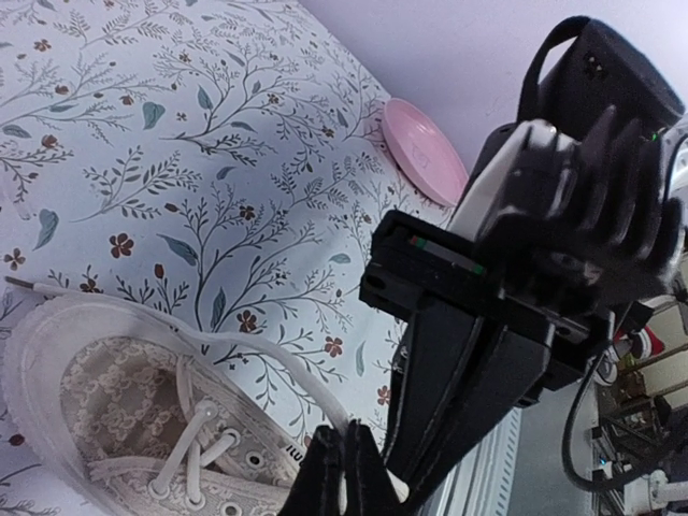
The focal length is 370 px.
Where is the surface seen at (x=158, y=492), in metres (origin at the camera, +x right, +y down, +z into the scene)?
(-0.072, 0.095, 0.112)

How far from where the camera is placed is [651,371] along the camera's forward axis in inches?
128.78

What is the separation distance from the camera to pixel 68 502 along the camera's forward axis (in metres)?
0.115

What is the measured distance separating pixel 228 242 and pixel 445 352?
189 mm

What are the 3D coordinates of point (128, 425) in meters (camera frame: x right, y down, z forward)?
(-0.094, 0.076, 0.132)

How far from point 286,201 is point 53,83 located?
0.730ft

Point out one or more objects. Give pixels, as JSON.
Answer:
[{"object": "white lace", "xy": [273, 354]}]

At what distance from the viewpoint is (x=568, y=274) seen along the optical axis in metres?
0.065

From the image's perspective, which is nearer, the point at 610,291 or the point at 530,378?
the point at 610,291

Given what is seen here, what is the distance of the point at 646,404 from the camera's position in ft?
7.695

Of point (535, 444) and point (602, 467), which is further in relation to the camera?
point (602, 467)

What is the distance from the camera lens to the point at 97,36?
0.241 metres

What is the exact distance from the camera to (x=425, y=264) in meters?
0.122

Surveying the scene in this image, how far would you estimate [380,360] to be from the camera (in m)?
0.300

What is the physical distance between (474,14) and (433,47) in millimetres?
97

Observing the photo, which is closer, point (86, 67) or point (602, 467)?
point (86, 67)

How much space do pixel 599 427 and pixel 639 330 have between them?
23.2 centimetres

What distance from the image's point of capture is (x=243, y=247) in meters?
0.261
